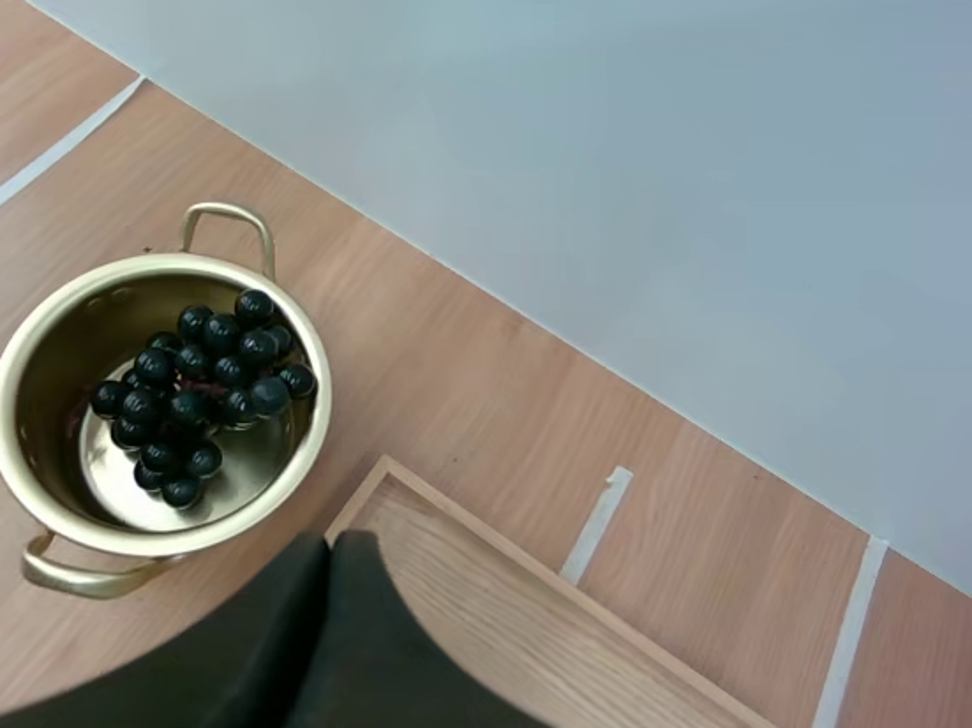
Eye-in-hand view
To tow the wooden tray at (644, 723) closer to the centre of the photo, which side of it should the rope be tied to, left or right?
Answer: left
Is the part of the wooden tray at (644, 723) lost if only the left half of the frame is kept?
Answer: yes
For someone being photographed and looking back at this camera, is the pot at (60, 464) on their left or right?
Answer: right
